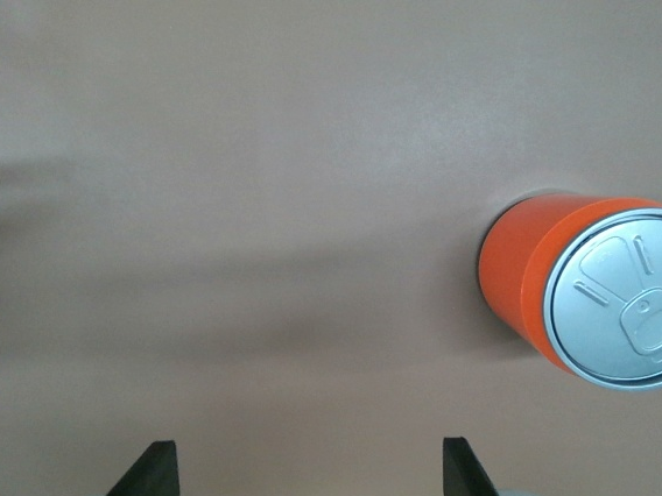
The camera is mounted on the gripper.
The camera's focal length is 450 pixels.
Question: I'm aiming for the can at column 600, row 280: left or right from here?
Answer: right

Question: What's the camera depth reading for the can at column 600, row 280?
Answer: 389 millimetres

